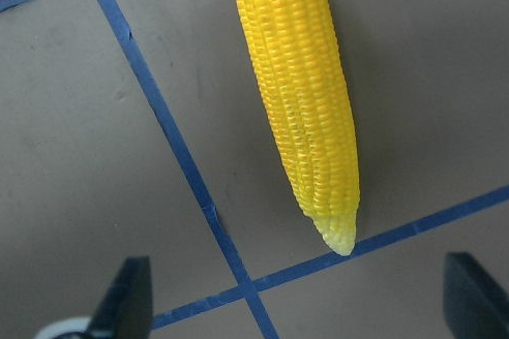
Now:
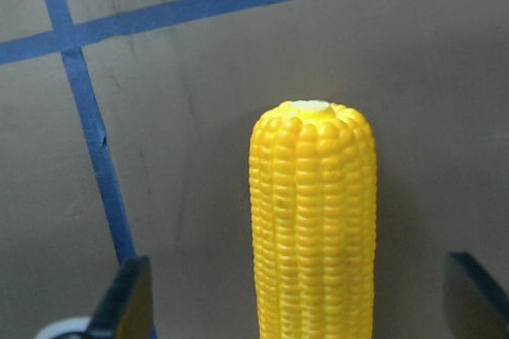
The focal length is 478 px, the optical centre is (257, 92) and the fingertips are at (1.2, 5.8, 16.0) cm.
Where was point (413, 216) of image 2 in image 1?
[365, 34]
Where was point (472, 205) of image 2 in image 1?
[403, 15]
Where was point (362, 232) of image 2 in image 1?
[324, 30]
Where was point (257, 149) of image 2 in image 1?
out of view
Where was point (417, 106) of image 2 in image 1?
out of view
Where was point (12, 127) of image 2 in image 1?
[59, 42]
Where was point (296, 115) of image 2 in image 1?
out of view
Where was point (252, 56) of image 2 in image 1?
out of view
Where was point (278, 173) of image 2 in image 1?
out of view
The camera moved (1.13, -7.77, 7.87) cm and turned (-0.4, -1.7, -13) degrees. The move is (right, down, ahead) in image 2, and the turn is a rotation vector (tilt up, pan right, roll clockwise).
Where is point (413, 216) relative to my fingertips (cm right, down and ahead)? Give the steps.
Same point in image 1: (365, 34)
Lens distortion: small
Without the rotation = (365, 34) rotated by (0.4, 1.7, 13) degrees = (391, 58)
Parallax in y = 58 − 216 = -158 px
Pixels from centre = 58 − 92 = -34 px
Depth = (focal length × move down − pixels from centre × move ahead) ÷ parallax = (478 × (-7.77) − (-34) × 7.87) ÷ (-158) = (-3714.06 − (-267.58)) ÷ (-158) = -3446.48 ÷ (-158) = 21.8 cm
Right of the camera = (x − centre x) × depth ÷ focal length = (413 − 257) × 21.8 ÷ 478 = 7.1 cm
Down from the camera = (y − centre y) × depth ÷ focal length = (216 − 92) × 21.8 ÷ 478 = 5.7 cm
From the fingertips = (right, down, depth) − fingertips = (7.1, 5.7, 21.8) − (1.2, 5.8, 16.0) = (5.9, -0.1, 5.8) cm
Would the fingertips close on that exact spot? no
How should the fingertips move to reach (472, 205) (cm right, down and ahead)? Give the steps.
Same point in image 1: (403, 15)
Lens distortion: small
Without the rotation = (403, 15) rotated by (0.4, 1.7, 13) degrees = (433, 48)
Parallax in y = 48 − 205 = -157 px
Pixels from centre = 48 − 92 = -44 px
Depth = (focal length × move down − pixels from centre × move ahead) ÷ parallax = (478 × (-7.77) − (-44) × 7.87) ÷ (-157) = (-3714.06 − (-346.28)) ÷ (-157) = -3367.78 ÷ (-157) = 21.5 cm
Right of the camera = (x − centre x) × depth ÷ focal length = (472 − 257) × 21.5 ÷ 478 = 9.7 cm
Down from the camera = (y − centre y) × depth ÷ focal length = (205 − 92) × 21.5 ÷ 478 = 5.1 cm
From the fingertips = (right, down, depth) − fingertips = (9.7, 5.1, 21.5) − (1.2, 5.8, 16.0) = (8.5, -0.7, 5.5) cm
Would the fingertips close on that exact spot? no
